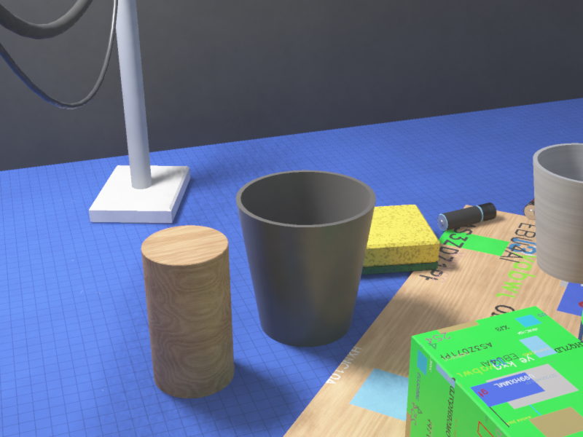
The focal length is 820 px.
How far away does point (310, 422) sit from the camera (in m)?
0.456

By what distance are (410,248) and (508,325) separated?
0.617 ft

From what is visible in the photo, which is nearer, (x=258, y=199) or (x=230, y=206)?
(x=258, y=199)

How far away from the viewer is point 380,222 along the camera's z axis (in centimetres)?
62.9

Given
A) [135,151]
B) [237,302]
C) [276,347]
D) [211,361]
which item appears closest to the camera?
[211,361]

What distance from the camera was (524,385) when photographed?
1.215 feet

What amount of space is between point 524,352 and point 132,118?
413mm

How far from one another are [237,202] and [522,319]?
0.607ft

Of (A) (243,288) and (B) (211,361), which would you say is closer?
(B) (211,361)

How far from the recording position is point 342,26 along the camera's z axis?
857 millimetres

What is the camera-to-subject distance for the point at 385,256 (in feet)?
1.965

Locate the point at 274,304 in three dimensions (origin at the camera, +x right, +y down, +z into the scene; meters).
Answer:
(-0.011, 0.054, 0.515)

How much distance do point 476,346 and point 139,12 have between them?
51.9 cm

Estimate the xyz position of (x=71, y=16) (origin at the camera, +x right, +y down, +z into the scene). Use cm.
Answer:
(-13.8, -12.7, 51.5)

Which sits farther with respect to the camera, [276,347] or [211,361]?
[276,347]

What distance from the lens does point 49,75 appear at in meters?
0.779

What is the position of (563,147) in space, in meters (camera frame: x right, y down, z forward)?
(0.203, -0.053, 0.613)

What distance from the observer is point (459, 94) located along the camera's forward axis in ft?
3.079

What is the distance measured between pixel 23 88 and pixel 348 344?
1.416ft

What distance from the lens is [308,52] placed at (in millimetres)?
857

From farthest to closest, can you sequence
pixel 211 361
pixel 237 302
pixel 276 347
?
pixel 237 302 → pixel 276 347 → pixel 211 361

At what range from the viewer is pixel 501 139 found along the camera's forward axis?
870 mm

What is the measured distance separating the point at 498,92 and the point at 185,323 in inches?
24.26
